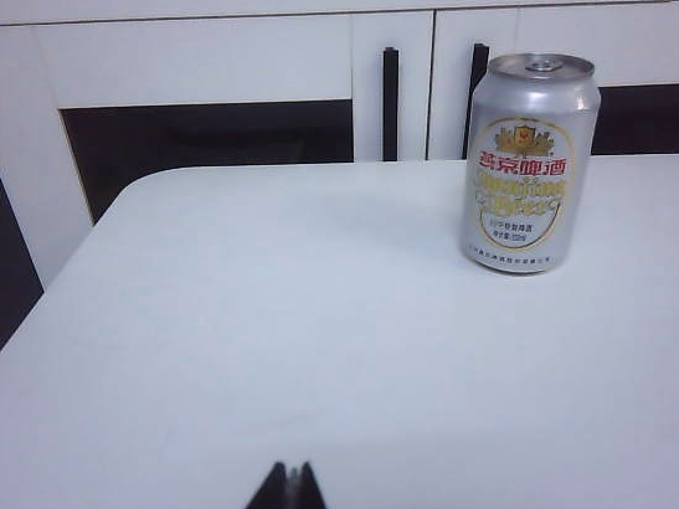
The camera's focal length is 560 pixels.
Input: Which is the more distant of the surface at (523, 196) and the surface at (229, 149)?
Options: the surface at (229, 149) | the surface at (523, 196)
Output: the surface at (229, 149)
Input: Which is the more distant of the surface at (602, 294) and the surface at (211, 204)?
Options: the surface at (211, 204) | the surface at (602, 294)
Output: the surface at (211, 204)
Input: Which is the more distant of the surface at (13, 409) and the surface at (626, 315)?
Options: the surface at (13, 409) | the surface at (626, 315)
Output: the surface at (626, 315)
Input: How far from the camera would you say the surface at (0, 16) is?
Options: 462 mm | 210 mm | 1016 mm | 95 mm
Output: 462 mm
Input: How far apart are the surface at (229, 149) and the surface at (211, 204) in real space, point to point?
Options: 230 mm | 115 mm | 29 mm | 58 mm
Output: 115 mm
